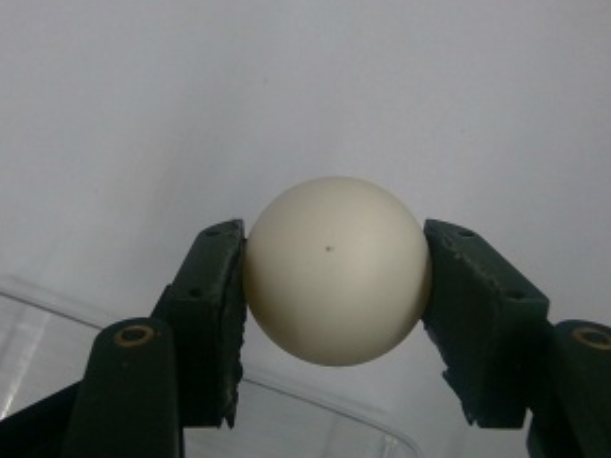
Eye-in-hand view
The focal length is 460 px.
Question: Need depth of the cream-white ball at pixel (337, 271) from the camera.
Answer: 73 millimeters

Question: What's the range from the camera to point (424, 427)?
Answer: 245 millimeters

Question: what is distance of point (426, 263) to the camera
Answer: 81 millimeters

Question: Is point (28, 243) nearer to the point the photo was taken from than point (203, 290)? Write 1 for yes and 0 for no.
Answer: 0

